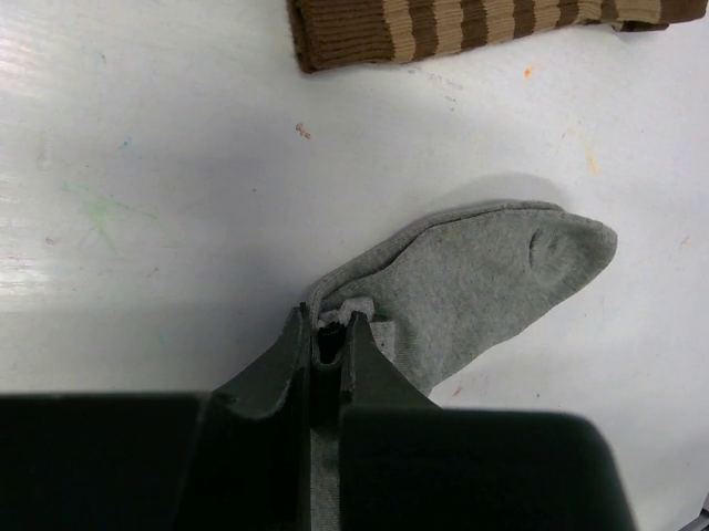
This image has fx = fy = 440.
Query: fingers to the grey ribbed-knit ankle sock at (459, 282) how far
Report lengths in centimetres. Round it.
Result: 6
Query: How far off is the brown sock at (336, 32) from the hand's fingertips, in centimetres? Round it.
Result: 9
